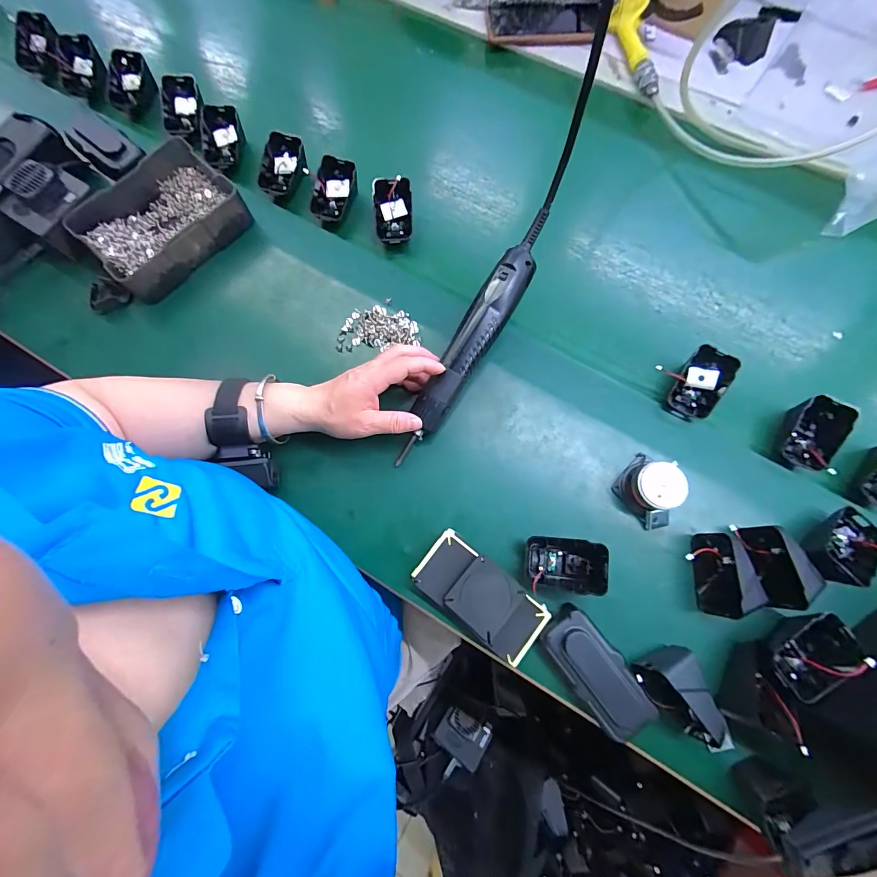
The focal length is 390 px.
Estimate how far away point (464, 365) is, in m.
0.371
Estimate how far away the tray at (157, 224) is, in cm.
46.3
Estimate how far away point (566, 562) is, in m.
0.336
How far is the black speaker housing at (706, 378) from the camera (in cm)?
40.2
